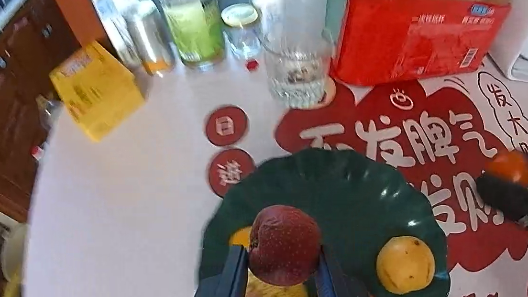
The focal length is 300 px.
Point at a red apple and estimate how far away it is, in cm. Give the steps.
Position in the image: (284, 239)
Edge pixels: (280, 285), (288, 206)
Apparent span = √((288 - 280)² + (285 - 206)²) = 79 px
Actual span ≈ 3.2 cm
Depth = focal length · actual span / apparent span = 300 · 3.2 / 79 = 12.2 cm
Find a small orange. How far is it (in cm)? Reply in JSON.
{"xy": [508, 165], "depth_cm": 11.5}
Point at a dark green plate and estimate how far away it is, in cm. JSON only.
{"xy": [362, 202], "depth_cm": 29.6}
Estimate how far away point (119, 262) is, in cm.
28.6
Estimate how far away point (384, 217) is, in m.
0.288
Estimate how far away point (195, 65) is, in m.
0.395
